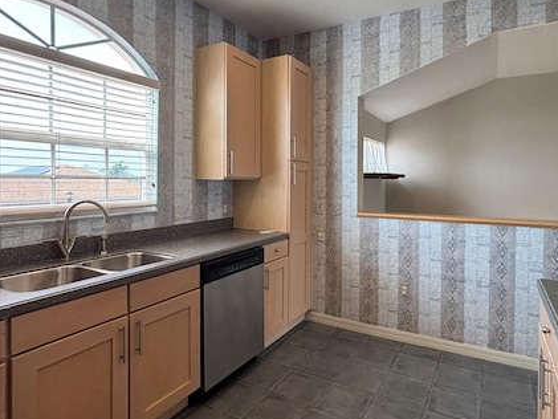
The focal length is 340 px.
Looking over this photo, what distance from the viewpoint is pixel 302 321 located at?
3.36m

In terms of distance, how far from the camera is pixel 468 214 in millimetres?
4195

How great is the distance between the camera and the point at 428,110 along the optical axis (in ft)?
14.2

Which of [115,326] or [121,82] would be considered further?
[121,82]

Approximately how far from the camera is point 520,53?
9.17 feet

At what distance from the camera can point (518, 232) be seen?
239cm

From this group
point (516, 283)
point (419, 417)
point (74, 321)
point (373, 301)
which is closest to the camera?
point (74, 321)

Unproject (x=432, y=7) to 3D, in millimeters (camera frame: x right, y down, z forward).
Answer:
(1272, -1663, 2520)

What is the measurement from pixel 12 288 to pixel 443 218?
2769 mm

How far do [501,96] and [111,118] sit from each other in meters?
4.21

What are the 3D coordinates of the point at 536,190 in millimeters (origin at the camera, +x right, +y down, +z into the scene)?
(3099, -235, 3710)

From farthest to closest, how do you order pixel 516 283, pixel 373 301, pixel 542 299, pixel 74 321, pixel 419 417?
pixel 373 301
pixel 516 283
pixel 419 417
pixel 74 321
pixel 542 299

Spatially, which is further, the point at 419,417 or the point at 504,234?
the point at 504,234

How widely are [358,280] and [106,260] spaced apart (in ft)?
6.67

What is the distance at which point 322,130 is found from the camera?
319cm

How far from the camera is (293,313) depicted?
309cm

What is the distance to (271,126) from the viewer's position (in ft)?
9.65

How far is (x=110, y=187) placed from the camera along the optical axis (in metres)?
2.33

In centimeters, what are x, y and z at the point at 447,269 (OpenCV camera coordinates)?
(141, 49, 269)

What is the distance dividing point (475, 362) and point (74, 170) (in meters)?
3.07

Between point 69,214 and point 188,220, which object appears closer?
point 69,214

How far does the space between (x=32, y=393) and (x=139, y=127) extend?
1617 mm

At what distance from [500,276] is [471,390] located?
85 centimetres
